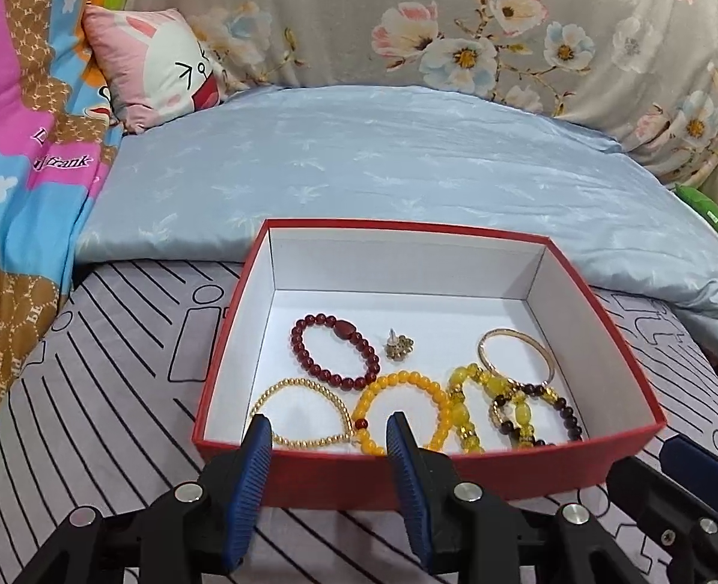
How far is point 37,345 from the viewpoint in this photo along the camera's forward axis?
22.5 cm

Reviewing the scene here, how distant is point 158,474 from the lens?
0.162 m

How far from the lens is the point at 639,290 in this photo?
0.331 metres

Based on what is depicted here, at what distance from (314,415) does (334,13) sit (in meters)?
0.984

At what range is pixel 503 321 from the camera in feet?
0.934

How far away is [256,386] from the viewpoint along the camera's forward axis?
0.715 ft

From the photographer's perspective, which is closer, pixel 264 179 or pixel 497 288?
pixel 497 288

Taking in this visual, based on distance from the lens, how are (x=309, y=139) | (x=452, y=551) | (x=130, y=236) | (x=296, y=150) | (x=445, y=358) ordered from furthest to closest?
(x=309, y=139) > (x=296, y=150) > (x=130, y=236) > (x=445, y=358) > (x=452, y=551)

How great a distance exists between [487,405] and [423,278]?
0.379 feet

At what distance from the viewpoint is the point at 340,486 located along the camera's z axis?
13.8 centimetres

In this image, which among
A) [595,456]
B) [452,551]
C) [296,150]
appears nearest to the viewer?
[452,551]

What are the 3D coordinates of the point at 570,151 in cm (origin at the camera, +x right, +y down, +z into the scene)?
(52.9, -35.8, 76.5)

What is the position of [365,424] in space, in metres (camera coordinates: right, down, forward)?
(0.004, 0.074, 0.198)

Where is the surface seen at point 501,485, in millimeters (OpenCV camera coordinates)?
(69, 88, 147)

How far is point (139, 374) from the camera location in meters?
0.214

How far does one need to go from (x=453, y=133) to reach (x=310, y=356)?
0.600 meters

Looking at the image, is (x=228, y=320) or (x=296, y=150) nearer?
(x=228, y=320)

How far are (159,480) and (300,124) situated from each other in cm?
61.5

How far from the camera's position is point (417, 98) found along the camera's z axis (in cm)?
87.3

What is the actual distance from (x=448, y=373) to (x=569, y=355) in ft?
0.314

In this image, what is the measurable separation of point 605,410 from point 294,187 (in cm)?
34.6

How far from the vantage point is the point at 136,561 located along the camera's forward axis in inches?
2.06

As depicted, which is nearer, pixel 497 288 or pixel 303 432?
pixel 303 432
